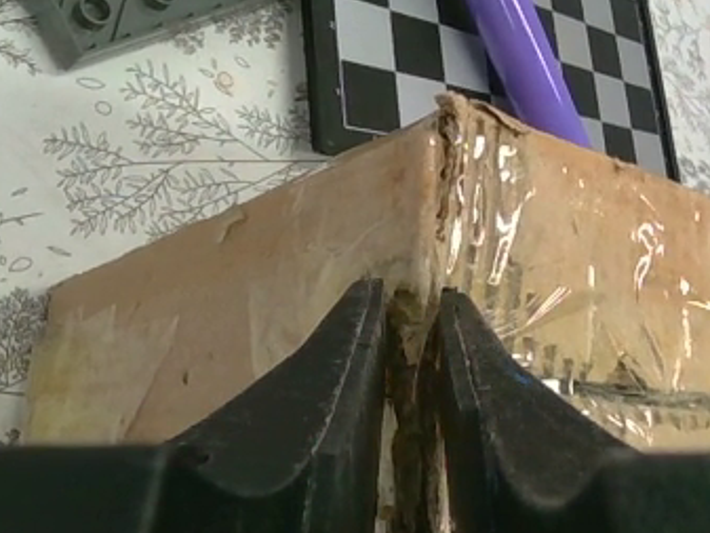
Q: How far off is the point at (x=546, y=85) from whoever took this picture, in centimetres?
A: 44.9 centimetres.
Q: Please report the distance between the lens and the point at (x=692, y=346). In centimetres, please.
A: 18.7 centimetres or so.
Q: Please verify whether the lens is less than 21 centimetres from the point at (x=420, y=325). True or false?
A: True.
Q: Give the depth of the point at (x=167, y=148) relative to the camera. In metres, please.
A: Looks like 0.361 metres.
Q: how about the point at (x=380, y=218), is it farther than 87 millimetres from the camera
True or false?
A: True.
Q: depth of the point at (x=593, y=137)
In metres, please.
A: About 0.522 metres.
